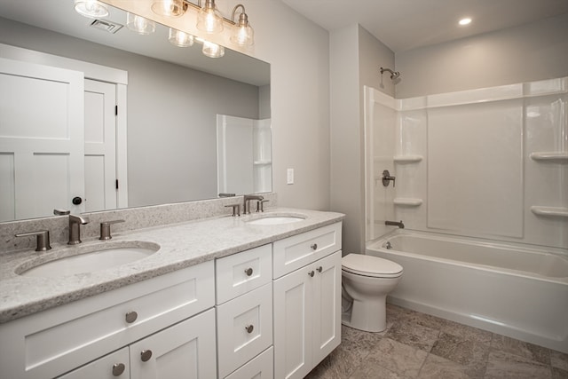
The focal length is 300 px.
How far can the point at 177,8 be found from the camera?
4.91 feet

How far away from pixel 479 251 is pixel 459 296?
2.34 ft

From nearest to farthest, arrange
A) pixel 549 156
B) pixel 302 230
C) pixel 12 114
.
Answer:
1. pixel 12 114
2. pixel 302 230
3. pixel 549 156

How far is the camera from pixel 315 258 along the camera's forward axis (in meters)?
1.61

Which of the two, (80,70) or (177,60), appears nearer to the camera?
(80,70)

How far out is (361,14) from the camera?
94.9 inches

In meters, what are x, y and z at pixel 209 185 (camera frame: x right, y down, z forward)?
(-0.43, -0.02, 1.76)

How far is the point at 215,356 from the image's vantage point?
3.53 feet

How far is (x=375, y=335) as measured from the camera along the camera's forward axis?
85.4 inches

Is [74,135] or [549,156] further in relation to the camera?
[549,156]

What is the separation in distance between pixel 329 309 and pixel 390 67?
2.64 meters

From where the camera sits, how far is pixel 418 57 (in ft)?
10.4

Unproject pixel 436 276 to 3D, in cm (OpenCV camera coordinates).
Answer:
(123, 70, 243)

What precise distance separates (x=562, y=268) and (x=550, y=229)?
0.36 m

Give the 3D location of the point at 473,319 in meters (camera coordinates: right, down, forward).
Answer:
(1.43, 0.98, 2.26)

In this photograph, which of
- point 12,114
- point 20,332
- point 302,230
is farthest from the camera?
point 302,230

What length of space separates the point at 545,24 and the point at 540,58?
272 millimetres

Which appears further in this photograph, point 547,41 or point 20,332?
point 547,41

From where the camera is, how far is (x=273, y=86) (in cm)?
215

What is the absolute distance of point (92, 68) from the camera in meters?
1.28

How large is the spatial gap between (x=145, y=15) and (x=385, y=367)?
2.34 m

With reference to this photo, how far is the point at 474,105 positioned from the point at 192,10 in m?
2.63

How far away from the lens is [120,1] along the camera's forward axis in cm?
136
